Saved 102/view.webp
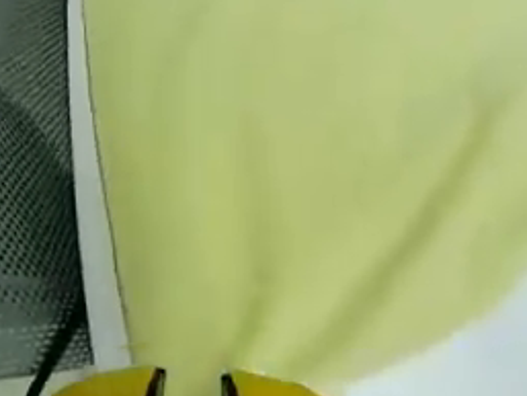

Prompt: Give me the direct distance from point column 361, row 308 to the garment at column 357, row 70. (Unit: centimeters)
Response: 10.0

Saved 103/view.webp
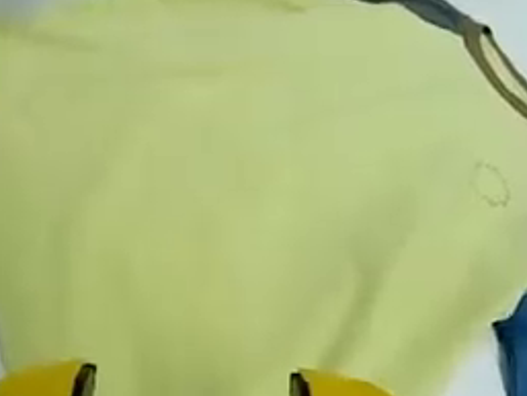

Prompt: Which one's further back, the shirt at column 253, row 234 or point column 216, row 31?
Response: point column 216, row 31

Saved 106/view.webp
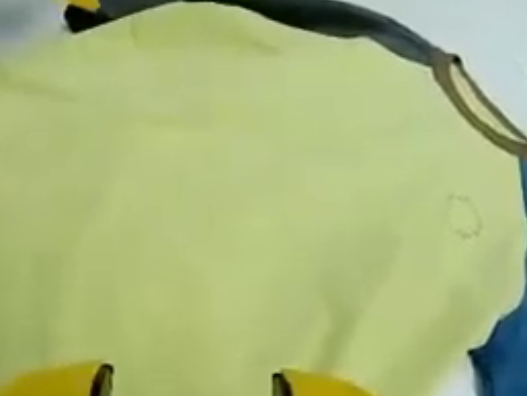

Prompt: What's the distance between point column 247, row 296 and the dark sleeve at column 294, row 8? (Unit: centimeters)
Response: 28.7

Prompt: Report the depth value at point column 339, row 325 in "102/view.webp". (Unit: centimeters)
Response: 15.3

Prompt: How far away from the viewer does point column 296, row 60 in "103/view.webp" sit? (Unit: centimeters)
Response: 28.5

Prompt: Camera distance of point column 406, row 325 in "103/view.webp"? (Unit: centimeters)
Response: 19.0

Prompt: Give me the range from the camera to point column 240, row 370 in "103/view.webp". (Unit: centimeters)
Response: 17.0

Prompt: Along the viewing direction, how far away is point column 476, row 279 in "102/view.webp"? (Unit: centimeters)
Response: 16.4

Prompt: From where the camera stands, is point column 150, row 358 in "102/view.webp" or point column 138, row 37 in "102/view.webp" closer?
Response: point column 150, row 358 in "102/view.webp"

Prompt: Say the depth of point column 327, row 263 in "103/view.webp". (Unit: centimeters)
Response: 20.5

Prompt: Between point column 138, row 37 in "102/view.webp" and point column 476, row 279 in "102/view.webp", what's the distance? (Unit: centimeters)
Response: 18.2

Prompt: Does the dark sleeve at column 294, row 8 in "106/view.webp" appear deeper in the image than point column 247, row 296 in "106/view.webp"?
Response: yes

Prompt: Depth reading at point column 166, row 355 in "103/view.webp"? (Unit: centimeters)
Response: 16.8

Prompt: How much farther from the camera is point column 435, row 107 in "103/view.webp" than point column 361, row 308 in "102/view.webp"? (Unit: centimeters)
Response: 12.9

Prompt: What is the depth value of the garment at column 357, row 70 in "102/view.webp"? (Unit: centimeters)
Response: 18.3

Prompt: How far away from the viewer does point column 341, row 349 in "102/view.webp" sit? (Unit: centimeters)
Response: 15.2

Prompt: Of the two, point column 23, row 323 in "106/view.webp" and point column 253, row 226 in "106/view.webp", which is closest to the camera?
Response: point column 23, row 323 in "106/view.webp"

